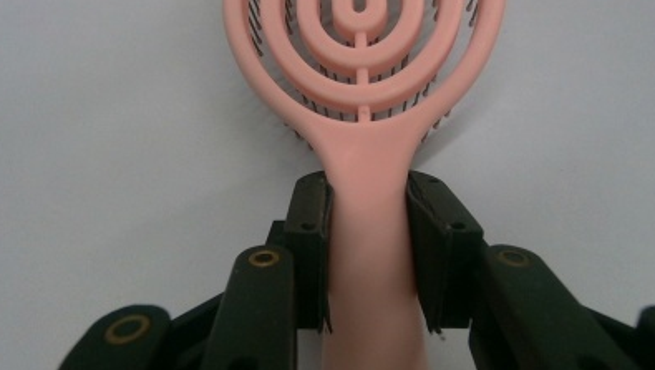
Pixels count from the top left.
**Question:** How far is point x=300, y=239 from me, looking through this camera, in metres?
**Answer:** 0.069m

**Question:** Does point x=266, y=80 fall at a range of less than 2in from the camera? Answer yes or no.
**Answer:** No

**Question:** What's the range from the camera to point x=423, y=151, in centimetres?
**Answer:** 12.0cm

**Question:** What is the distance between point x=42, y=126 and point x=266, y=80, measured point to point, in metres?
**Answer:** 0.091m

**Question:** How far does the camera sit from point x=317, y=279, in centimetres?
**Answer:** 7.1cm

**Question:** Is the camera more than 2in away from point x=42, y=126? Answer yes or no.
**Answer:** Yes

